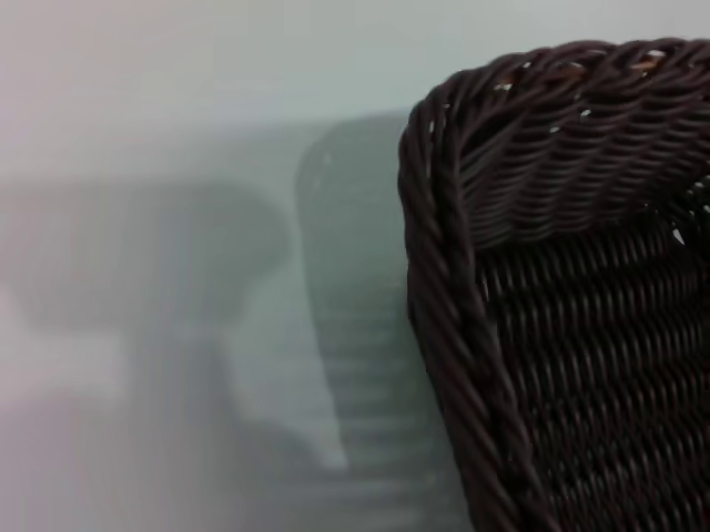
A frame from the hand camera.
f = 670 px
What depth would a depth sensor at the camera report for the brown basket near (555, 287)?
11.8 inches
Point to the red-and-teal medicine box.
no red-and-teal medicine box in this image
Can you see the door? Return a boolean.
false
